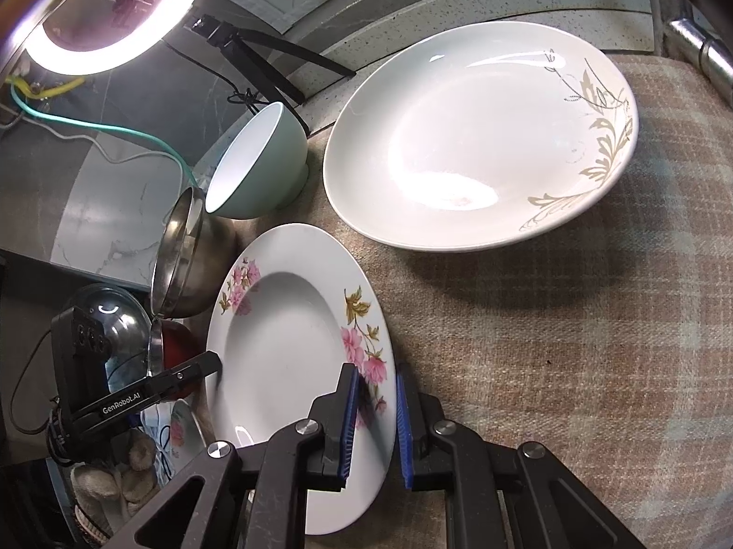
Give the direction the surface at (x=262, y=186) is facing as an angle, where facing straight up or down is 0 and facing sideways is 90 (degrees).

76

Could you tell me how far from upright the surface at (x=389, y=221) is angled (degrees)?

36

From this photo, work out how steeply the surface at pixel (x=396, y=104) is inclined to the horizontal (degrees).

39

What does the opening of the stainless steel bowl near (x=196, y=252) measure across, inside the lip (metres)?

0.14

